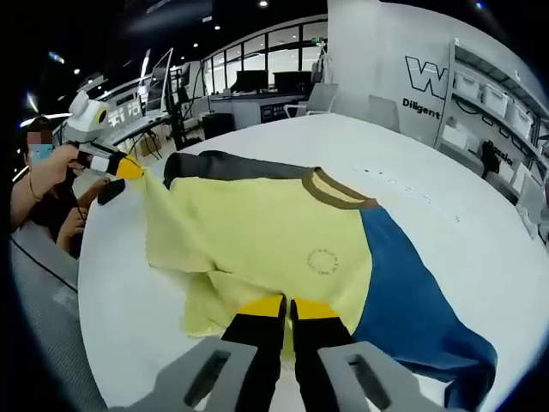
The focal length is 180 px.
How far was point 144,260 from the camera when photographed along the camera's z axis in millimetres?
180

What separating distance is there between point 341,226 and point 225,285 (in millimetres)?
156

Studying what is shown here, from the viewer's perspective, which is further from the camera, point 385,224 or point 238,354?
point 385,224

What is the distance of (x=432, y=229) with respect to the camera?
0.220 meters

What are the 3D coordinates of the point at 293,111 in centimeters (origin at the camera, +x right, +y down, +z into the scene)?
(11.2, -129.7, 199.5)

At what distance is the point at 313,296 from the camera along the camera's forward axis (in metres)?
0.155

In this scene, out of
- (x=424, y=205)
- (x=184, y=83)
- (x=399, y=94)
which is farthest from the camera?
(x=184, y=83)

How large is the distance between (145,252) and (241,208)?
0.511 ft

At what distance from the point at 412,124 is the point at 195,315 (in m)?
2.644

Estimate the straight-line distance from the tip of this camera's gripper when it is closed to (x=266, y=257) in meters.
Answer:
0.071

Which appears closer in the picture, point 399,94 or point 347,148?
point 347,148

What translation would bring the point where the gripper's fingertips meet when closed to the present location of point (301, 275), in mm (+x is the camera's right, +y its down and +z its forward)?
(5, 5, 45)

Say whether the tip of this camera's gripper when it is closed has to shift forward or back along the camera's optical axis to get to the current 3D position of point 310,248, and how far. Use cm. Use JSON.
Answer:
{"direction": "forward", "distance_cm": 7.1}

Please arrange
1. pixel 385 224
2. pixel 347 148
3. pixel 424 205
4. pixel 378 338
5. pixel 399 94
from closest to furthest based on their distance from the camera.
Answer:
1. pixel 378 338
2. pixel 385 224
3. pixel 424 205
4. pixel 347 148
5. pixel 399 94

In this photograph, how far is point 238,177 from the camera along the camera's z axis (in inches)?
12.50

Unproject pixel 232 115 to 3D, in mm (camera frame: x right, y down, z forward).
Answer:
(-707, -1335, 2092)

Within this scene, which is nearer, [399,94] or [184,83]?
[399,94]

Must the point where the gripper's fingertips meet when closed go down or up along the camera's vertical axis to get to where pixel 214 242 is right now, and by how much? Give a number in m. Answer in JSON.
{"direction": "up", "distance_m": 0.023}

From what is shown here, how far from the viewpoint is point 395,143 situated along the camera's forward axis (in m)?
0.543

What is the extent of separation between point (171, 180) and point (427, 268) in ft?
1.450

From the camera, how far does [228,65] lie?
3.740 metres

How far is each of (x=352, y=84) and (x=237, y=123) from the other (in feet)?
5.398

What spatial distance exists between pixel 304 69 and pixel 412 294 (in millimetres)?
3832

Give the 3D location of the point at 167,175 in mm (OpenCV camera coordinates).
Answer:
(-234, -79, 301)

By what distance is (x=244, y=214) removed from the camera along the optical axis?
243 mm

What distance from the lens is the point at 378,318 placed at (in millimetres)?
132

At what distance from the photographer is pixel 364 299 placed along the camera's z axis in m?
0.148
